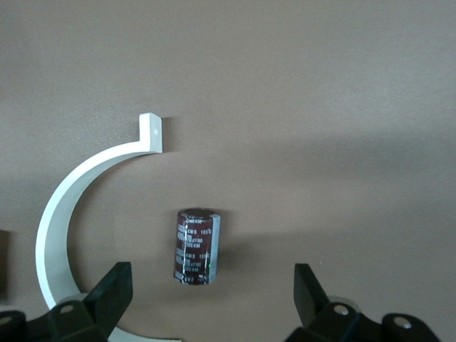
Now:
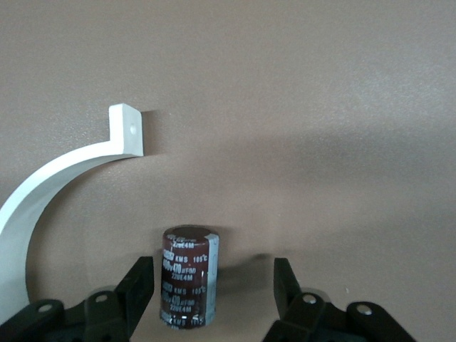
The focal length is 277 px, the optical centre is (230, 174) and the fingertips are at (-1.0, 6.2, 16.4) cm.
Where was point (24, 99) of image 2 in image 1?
[69, 105]
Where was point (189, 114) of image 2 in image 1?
[199, 120]
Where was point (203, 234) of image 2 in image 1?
[208, 214]
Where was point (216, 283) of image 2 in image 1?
[217, 252]
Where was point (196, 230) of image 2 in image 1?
[203, 211]
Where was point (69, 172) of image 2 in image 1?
[104, 165]
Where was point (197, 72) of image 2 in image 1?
[206, 87]
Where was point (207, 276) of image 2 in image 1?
[211, 246]
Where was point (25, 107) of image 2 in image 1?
[69, 112]
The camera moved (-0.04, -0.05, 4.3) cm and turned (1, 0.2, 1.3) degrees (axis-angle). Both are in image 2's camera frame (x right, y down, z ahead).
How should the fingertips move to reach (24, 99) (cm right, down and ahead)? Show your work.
Same point in image 1: (69, 105)
Lens distortion: small
Without the rotation = (69, 105) rotated by (-1, -0.2, -1.3) degrees = (67, 114)
Parallax in x = 67 - 24 = 43 px
Pixels from centre = 67 - 230 = -163 px
Depth = (focal length * move right - pixels from centre * move ahead) / parallax = (277 * (-0.04) - (-163) * 4.3) / 43 = (-11.08 - (-700.9)) / 43 = 689.82 / 43 = 16.0 cm
Right of the camera = (x - centre x) * depth / focal length = (24 - 230) * 16.0 / 277 = -11.9 cm
Down from the camera = (y - centre y) * depth / focal length = (99 - 174) * 16.0 / 277 = -4.3 cm
Offset = (right, down, depth) - fingertips = (-11.9, -4.3, 16.0) - (-1.0, 6.2, 16.4) = (-10.9, -10.5, -0.4) cm
Would closing now pinch that exact spot? no
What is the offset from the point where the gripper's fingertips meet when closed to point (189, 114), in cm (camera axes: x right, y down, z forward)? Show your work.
Same point in image 1: (199, 120)
Lens distortion: small
Without the rotation = (199, 120) rotated by (-1, -0.2, -1.3) degrees = (197, 126)
Parallax in y = 126 - 114 = 12 px
Pixels from centre = 126 - 174 = -48 px
Depth = (focal length * move down - pixels from centre * move ahead) / parallax = (277 * (-0.05) - (-48) * 4.3) / 12 = (-13.85 - (-206.4)) / 12 = 192.55 / 12 = 16.0 cm
Right of the camera = (x - centre x) * depth / focal length = (189 - 230) * 16.0 / 277 = -2.4 cm
Down from the camera = (y - centre y) * depth / focal length = (114 - 174) * 16.0 / 277 = -3.5 cm
Offset = (right, down, depth) - fingertips = (-2.4, -3.5, 16.0) - (-1.0, 6.2, 16.4) = (-1.4, -9.7, -0.4) cm
Would closing now pinch that exact spot? no
